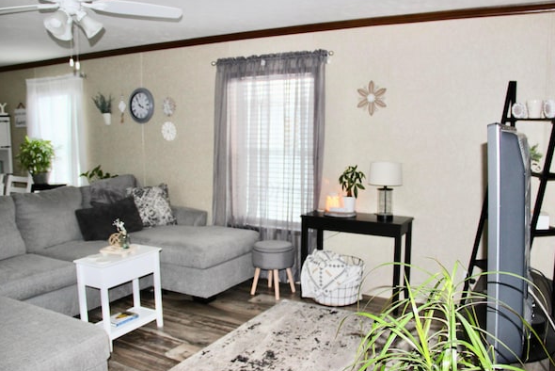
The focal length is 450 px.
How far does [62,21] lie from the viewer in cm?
257

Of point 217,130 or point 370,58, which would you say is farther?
point 217,130

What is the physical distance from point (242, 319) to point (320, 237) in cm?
111

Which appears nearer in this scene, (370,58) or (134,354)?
(134,354)

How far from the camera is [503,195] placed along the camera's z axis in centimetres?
147

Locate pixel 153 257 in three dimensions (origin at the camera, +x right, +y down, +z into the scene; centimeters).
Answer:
(-92, 54, 338)

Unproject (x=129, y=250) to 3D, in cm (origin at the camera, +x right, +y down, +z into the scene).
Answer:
(-106, 47, 327)

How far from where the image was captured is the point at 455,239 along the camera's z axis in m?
3.76

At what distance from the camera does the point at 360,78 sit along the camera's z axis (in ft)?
13.3

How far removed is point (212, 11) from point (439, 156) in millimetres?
2228

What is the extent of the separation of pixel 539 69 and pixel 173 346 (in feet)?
10.9

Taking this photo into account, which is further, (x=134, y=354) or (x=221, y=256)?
(x=221, y=256)

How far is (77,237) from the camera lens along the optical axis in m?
4.19

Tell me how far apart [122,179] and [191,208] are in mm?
849

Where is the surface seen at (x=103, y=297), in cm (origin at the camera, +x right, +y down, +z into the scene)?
(-114, 74, 301)

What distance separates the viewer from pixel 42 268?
336 cm

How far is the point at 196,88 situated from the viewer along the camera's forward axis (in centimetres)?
497

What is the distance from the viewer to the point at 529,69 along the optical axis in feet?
11.2

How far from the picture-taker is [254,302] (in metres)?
3.94

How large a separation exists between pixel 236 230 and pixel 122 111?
2288mm

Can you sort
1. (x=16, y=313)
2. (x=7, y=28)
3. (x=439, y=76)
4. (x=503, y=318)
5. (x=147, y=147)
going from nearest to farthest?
(x=503, y=318) → (x=16, y=313) → (x=439, y=76) → (x=7, y=28) → (x=147, y=147)

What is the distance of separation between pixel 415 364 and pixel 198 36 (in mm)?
4330

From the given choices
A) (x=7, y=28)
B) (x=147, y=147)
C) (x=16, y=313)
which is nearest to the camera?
(x=16, y=313)
